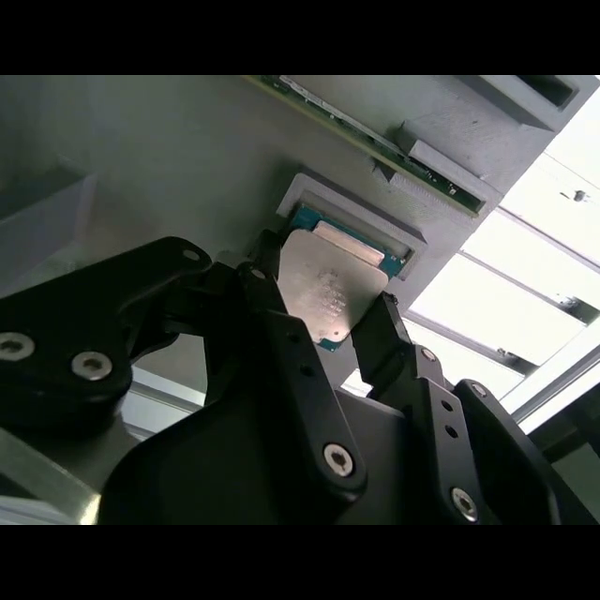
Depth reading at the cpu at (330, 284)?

14.4 cm

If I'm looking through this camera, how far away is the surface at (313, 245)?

13.6 cm

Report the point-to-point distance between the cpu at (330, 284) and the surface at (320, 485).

9.5 cm

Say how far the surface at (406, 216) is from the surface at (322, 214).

3.5 cm

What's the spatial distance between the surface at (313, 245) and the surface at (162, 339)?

6.4 cm

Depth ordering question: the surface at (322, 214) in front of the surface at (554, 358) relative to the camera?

yes

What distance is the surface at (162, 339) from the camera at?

9.9 cm

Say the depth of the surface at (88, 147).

13.8 cm

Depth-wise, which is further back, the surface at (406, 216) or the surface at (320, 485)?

the surface at (406, 216)

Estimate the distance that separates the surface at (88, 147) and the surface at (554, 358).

23.6 cm

